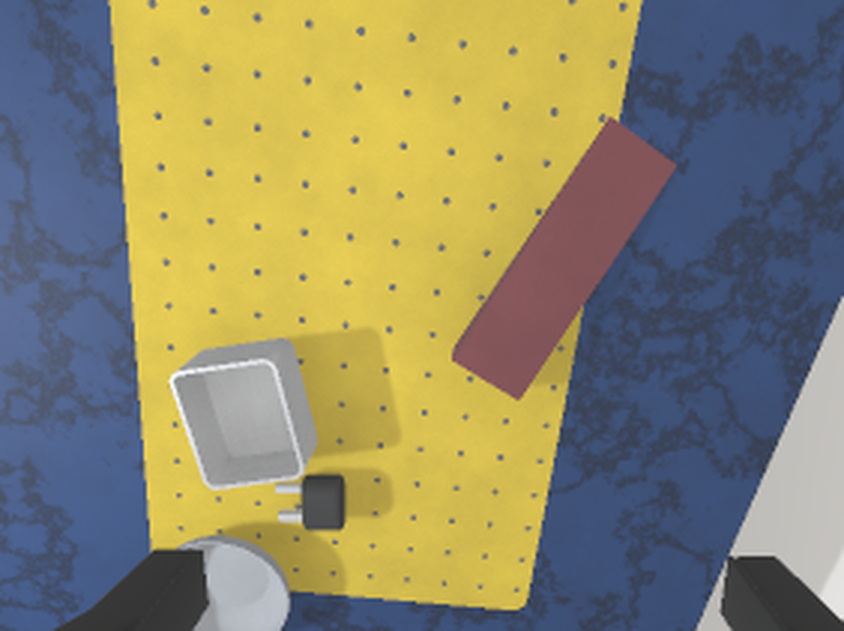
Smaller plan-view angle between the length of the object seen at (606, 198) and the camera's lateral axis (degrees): 58°
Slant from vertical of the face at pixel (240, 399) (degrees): 90°
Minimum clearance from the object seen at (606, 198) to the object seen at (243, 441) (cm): 10.0cm
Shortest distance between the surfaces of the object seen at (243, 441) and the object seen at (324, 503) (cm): 1.4cm
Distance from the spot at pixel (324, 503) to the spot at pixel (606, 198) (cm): 26.1cm
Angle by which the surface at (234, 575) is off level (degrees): 0°
